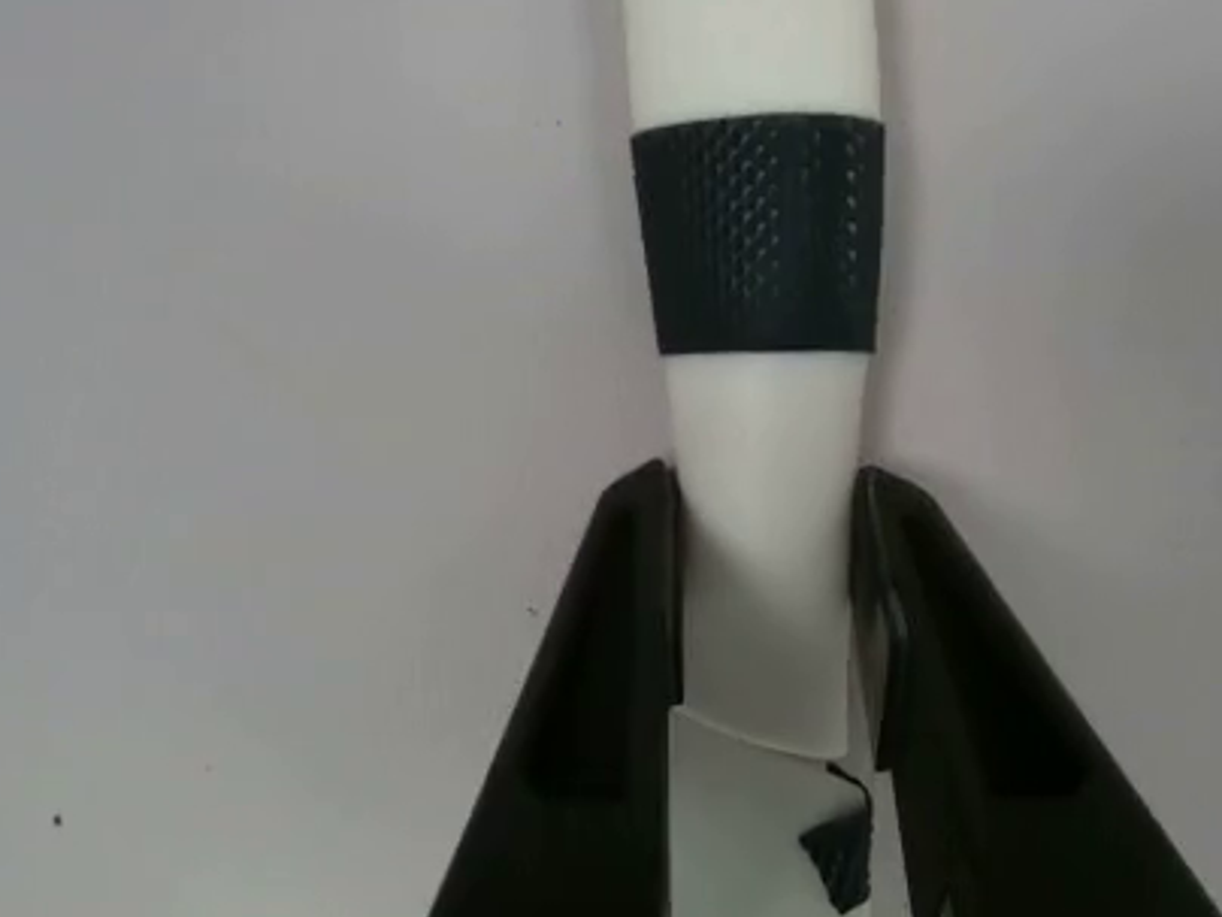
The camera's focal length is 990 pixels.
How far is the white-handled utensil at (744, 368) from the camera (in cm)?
11.8
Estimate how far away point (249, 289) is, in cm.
12.8
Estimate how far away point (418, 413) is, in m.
0.130
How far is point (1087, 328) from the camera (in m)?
0.127
